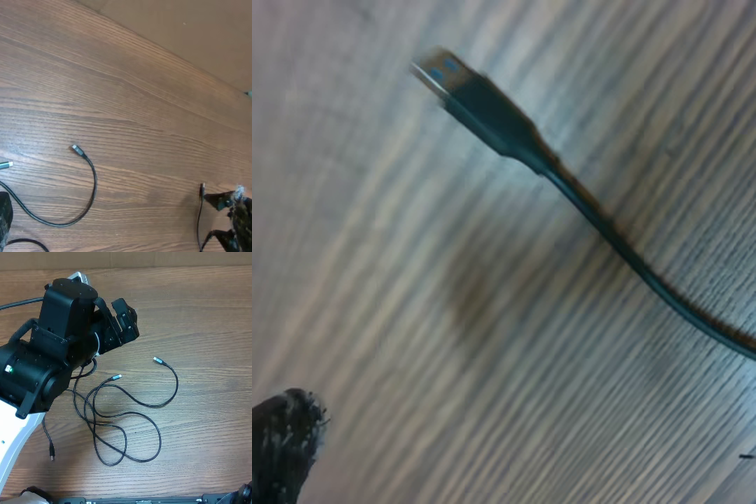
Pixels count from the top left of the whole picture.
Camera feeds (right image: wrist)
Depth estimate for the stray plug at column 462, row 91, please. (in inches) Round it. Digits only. 5
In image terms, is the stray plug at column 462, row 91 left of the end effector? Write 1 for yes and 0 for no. 1
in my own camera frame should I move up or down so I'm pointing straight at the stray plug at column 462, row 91 up
